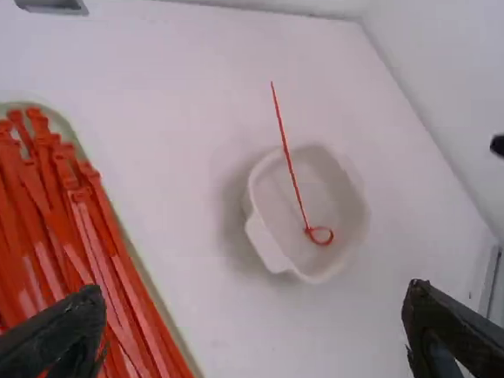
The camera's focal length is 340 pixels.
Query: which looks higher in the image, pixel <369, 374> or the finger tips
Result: the finger tips
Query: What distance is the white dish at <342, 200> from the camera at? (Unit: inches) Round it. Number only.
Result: 18
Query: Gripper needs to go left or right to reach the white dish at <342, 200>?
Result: right
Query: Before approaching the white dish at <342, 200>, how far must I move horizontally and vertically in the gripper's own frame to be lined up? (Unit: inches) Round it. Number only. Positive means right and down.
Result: 5, 6
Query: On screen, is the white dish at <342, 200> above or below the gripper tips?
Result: above
